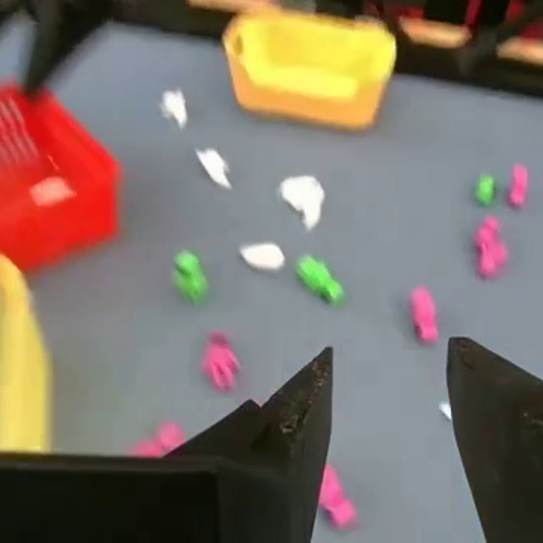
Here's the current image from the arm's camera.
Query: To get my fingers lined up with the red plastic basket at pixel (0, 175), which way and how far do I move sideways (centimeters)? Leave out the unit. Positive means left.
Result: 26.8
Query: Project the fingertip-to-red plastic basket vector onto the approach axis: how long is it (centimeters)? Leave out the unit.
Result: 27.9
